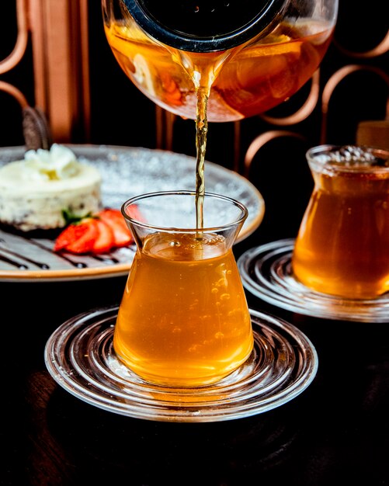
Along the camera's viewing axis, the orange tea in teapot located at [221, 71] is 0.467 metres out.
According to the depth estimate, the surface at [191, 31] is 0.424 metres from the camera.
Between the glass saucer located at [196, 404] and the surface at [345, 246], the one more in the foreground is the glass saucer located at [196, 404].
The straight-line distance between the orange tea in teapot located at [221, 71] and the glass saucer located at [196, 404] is 0.150 metres.
